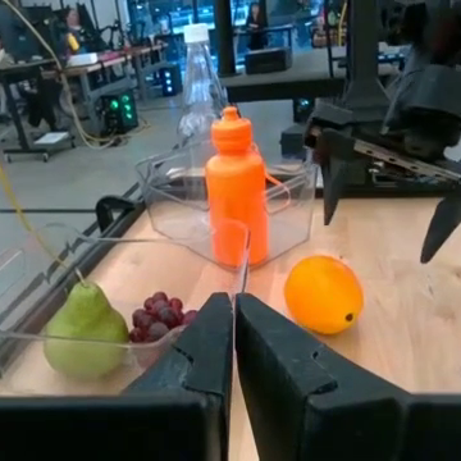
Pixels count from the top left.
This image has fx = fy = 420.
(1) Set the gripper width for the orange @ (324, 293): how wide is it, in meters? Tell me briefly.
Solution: For the orange @ (324, 293), the width is 0.073 meters.
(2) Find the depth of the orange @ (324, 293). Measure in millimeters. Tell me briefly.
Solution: The camera sees the orange @ (324, 293) at a depth of 380 millimeters.
